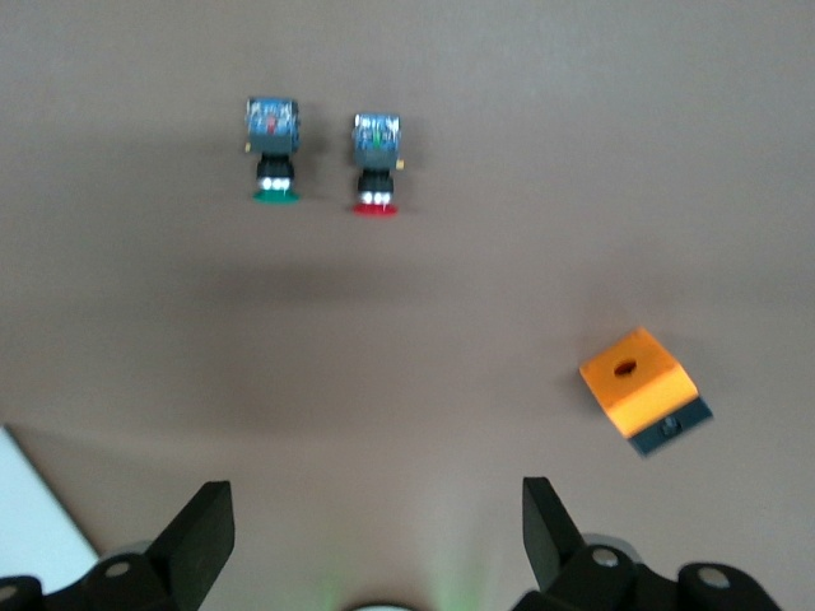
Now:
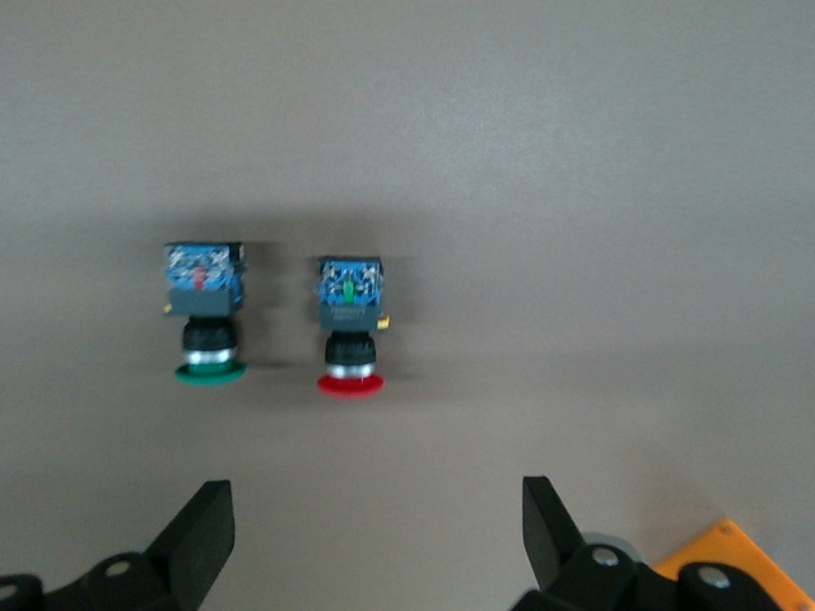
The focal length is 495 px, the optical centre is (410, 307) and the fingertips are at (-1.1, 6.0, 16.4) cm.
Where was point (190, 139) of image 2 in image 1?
[261, 18]
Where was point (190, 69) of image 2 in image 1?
out of view
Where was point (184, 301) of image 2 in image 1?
[259, 142]
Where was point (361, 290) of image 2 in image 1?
[385, 139]
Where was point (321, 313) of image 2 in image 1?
[356, 155]
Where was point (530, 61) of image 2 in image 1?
out of view
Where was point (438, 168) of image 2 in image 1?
[444, 49]
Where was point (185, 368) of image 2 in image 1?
[259, 193]
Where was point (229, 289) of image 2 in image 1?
[292, 135]
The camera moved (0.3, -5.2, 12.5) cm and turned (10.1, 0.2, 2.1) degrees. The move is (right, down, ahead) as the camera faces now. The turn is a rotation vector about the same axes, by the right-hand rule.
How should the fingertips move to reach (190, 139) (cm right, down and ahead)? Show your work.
In image 1: (261, 18)
Lens distortion: small
With the camera's turn undone = (261, 18) rotated by (-10.1, -0.2, -2.1) degrees = (263, 130)
Shift in x = 263 − 190 = 73 px
Pixels from centre = 263 − 410 = -147 px
Depth = (focal length × move right − pixels from centre × move ahead) ÷ shift = (495 × 0.3 − (-147) × 12.5) ÷ 73 = (148.5 − (-1837.5)) ÷ 73 = 1986 ÷ 73 = 27.2 cm
Right of the camera ≈ -12.3 cm
Down from the camera ≈ -9.4 cm
Offset = (right, down, depth) − fingertips = (-12.3, -9.4, 27.2) − (-1.1, 6.0, 16.4) = (-11.2, -15.4, 10.8) cm
If I closed now, would that point be between the fingertips? no
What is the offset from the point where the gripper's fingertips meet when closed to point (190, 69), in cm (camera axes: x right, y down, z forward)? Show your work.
In image 1: out of view, so can't triangulate
Depth by eye ≈ 26.5 cm
Right of the camera ≈ -11.9 cm
Down from the camera ≈ -12.9 cm
Offset = (right, down, depth) − fingertips = (-11.9, -12.9, 26.5) − (-1.1, 6.0, 16.4) = (-10.8, -18.9, 10.1) cm
If I closed now, would that point be between the fingertips? no
